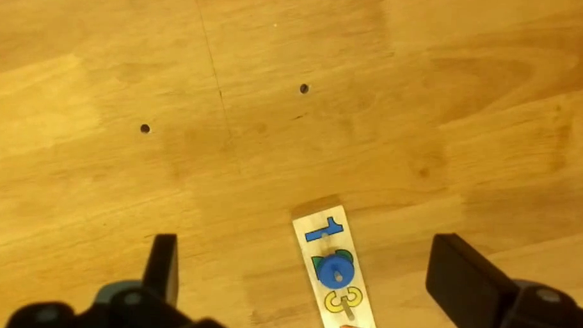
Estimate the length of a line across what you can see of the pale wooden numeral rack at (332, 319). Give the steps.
Physical size ≈ 5.5 cm
Edge pixels: (314, 292), (363, 277)
Size in the image = sqrt((363 - 314)^2 + (292 - 277)^2) = 51 px
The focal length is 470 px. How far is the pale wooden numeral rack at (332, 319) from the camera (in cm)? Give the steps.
Distance from the camera = focal length * physical size / size in the image = 470 * 5.5 / 51 = 50.7 cm
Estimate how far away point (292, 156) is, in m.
0.474
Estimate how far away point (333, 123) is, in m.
0.464
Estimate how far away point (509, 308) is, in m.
0.118
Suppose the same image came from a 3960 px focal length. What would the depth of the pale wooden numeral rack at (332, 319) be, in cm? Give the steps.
Distance from the camera = focal length * physical size / size in the image = 3960 * 5.5 / 51 = 427.1 cm
